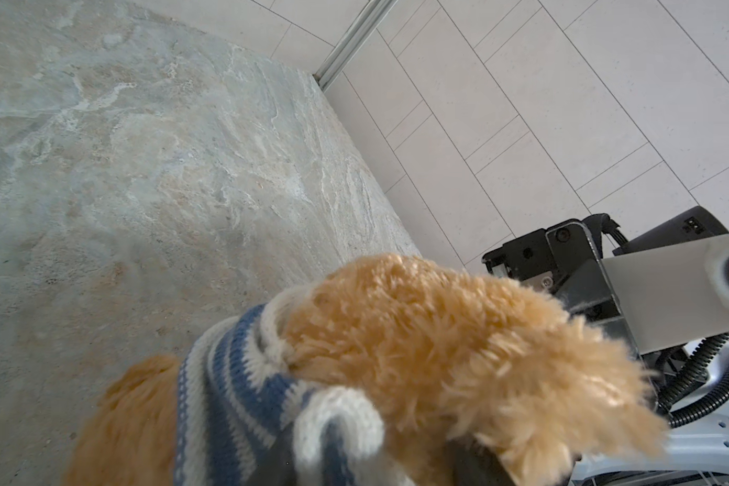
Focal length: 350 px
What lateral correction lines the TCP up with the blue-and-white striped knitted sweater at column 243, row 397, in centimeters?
My estimate is 3.7 cm left.
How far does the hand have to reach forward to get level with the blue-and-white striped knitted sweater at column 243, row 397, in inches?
About 0.3 in.
